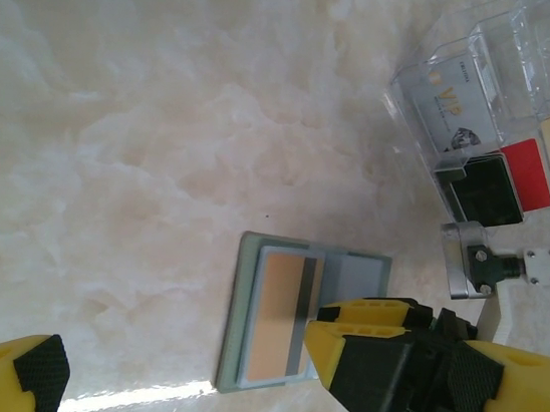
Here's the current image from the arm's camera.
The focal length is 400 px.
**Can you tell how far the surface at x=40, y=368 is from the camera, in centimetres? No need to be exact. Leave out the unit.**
8

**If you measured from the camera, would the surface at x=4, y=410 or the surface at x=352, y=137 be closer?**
surface at x=4, y=410

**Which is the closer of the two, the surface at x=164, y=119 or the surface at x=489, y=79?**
surface at x=164, y=119

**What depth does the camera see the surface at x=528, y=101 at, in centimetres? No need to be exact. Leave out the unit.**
35

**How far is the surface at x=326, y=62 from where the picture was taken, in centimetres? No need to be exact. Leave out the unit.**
29

